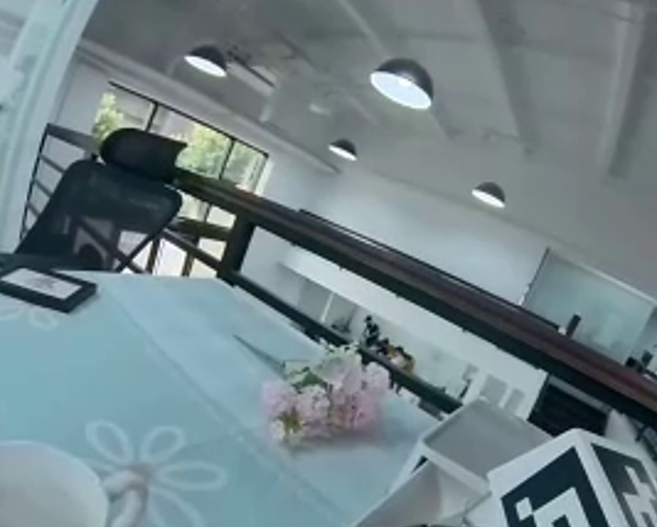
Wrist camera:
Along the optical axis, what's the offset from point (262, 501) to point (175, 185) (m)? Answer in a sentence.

The difference in camera distance, point (175, 185) minus point (262, 501), is 1.00 meters.

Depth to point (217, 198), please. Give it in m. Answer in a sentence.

Point (217, 198) appears at a camera distance of 1.19 meters.

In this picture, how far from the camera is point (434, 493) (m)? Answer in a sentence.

The distance from the camera to point (434, 493) is 0.32 meters.

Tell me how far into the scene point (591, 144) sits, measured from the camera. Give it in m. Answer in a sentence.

The z-distance from the camera to point (591, 144) is 4.31 meters.

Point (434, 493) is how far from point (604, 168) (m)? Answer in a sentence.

The distance from point (604, 168) to point (434, 493) is 5.82 meters.

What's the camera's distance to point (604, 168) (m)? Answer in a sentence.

The depth of point (604, 168) is 4.44 meters.

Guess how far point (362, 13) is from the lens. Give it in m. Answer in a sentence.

Measured from the camera, point (362, 13) is 4.26 meters away.

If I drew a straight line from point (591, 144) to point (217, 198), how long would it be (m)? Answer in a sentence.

Point (217, 198) lies at a distance from point (591, 144) of about 5.18 meters.

